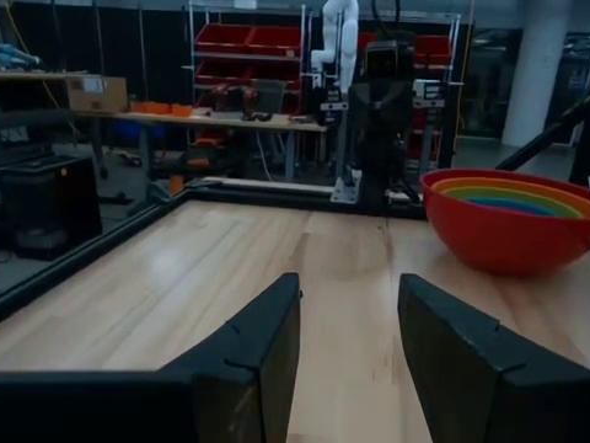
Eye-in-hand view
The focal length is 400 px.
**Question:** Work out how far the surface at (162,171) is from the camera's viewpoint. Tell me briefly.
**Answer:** The estimated depth of the surface at (162,171) from the camera is 3.193 m.

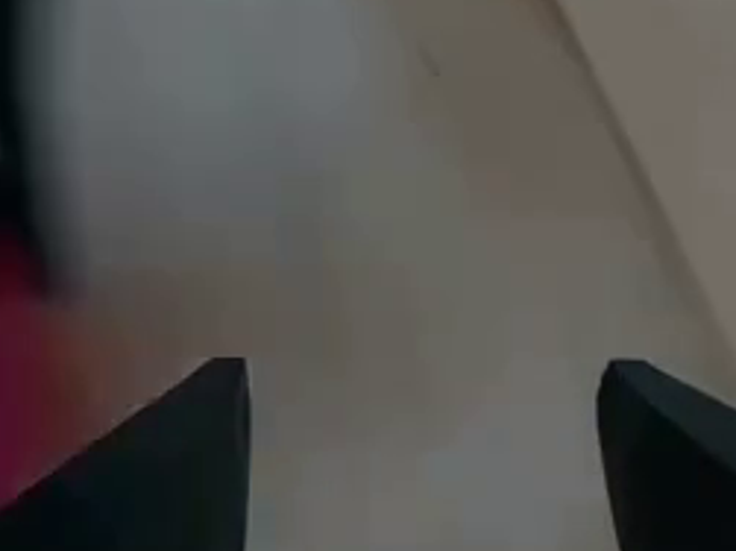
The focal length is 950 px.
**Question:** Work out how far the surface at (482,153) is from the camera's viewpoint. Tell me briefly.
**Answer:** The estimated depth of the surface at (482,153) from the camera is 0.200 m.

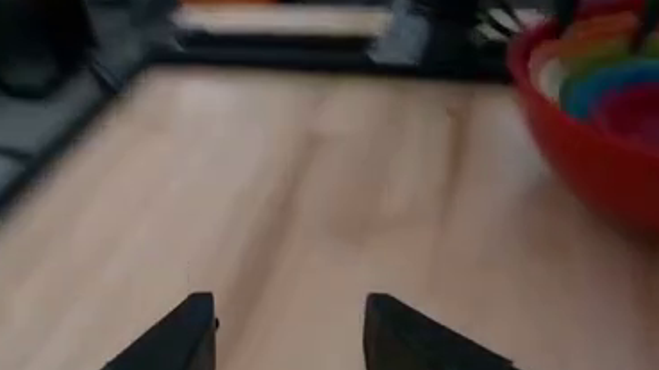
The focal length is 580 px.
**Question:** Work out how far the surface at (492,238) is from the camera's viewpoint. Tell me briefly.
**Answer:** The estimated depth of the surface at (492,238) from the camera is 0.470 m.

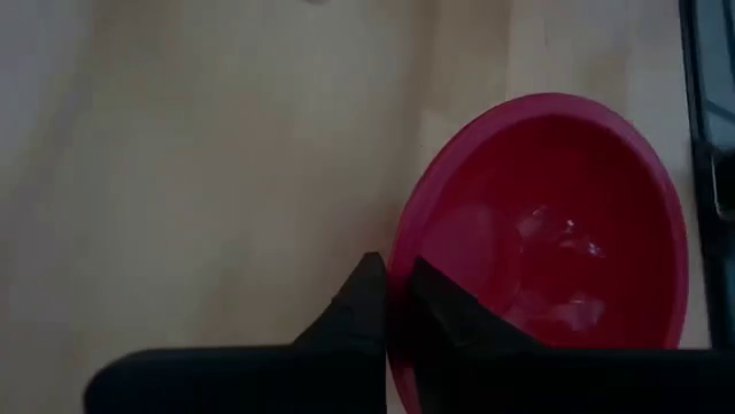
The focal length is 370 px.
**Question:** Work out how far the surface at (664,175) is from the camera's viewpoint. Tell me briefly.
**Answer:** The estimated depth of the surface at (664,175) from the camera is 0.129 m.

